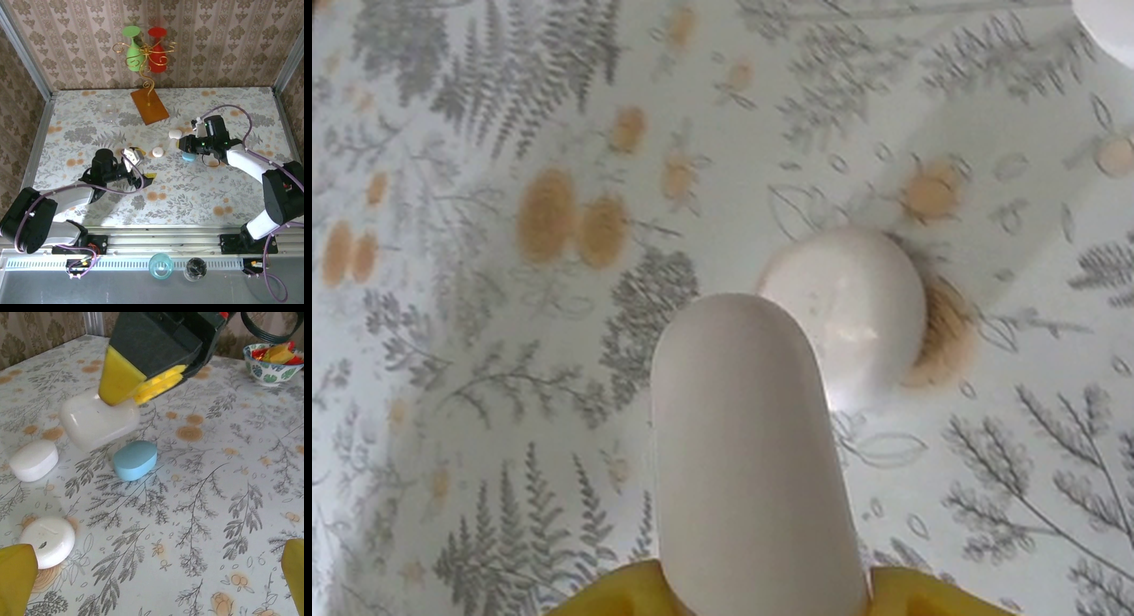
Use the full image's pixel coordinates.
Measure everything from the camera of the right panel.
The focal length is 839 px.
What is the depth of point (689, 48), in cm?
30.0
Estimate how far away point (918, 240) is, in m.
0.22
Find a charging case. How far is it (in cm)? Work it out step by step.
Pixel: (739, 473)
Opposite edges: (664, 570), (856, 539)
Size in the image = √((856 − 664)² + (570 − 539)²) = 194 px
Actual size ≈ 2.0 cm
Distance from the camera = focal length × actual size ÷ size in the image = 839 × 2.0 ÷ 194 = 8.6 cm
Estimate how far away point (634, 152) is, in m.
0.31
